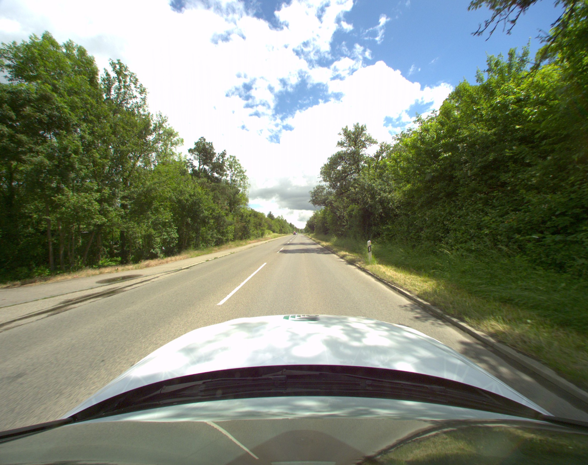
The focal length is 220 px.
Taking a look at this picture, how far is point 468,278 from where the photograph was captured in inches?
229

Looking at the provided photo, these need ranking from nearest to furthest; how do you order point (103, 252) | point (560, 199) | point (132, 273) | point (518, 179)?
point (560, 199), point (518, 179), point (132, 273), point (103, 252)

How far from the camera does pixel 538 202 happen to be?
6.46 m

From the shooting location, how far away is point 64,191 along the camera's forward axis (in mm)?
10493

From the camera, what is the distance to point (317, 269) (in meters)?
9.06

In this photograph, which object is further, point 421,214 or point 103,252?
point 103,252

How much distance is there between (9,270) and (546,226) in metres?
23.0

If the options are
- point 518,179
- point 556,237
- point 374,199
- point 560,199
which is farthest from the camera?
point 374,199

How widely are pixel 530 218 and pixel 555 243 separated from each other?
0.84 metres

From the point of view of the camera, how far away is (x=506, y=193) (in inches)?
312

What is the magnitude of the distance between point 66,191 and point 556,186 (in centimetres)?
1867

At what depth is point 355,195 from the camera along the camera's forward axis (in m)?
18.4

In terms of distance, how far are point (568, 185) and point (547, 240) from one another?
2895mm

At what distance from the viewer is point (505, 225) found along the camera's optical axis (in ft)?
21.7

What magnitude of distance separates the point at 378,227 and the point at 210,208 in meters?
15.1

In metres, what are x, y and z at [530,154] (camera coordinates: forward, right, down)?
(6.61, 6.97, -2.28)

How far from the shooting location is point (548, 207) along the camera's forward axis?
5744 millimetres

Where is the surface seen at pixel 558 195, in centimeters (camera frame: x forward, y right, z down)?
(610, 723, -99)

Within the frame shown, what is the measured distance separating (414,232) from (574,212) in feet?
20.5

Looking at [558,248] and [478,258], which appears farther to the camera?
[478,258]

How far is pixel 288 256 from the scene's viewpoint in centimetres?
1434

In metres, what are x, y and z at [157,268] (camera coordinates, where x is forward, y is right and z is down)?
(11.61, -7.41, 1.94)

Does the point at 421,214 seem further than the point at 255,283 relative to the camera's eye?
Yes
